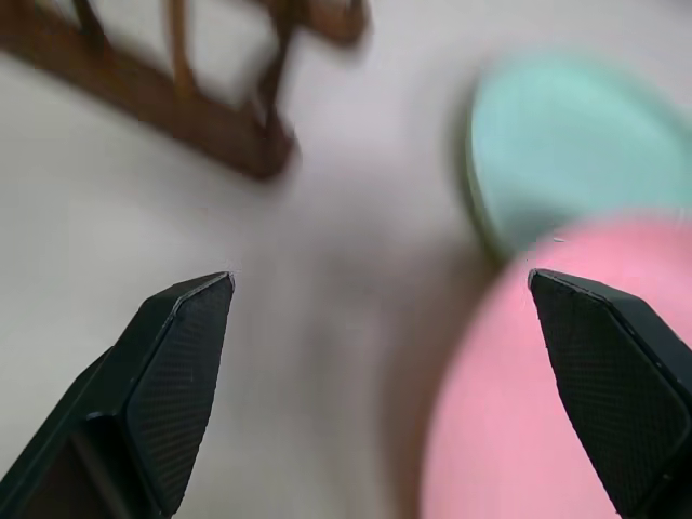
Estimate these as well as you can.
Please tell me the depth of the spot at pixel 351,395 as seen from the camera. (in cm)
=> approx. 16.3 centimetres
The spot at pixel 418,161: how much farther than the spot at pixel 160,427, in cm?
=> approx. 15.6 centimetres
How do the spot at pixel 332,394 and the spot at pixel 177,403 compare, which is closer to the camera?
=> the spot at pixel 177,403
